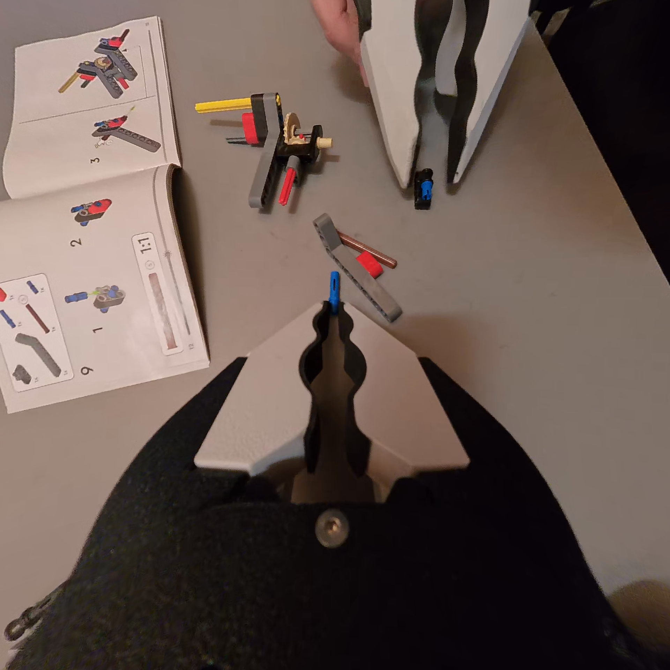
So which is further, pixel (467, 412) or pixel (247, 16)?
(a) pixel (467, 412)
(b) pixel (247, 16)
(b) pixel (247, 16)
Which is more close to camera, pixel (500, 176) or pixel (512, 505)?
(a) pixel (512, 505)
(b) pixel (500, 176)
(a) pixel (512, 505)
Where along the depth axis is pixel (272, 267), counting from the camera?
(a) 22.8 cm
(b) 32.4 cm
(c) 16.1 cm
(c) 16.1 cm
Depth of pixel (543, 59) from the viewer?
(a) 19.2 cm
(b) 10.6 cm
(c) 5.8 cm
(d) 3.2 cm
(a) 19.2 cm
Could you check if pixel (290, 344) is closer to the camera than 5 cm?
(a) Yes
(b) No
(b) No
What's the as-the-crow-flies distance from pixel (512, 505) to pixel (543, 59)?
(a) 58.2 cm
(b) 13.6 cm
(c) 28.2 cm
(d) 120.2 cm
(c) 28.2 cm
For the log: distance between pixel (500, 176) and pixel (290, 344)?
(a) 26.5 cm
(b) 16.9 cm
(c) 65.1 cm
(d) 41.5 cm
(b) 16.9 cm
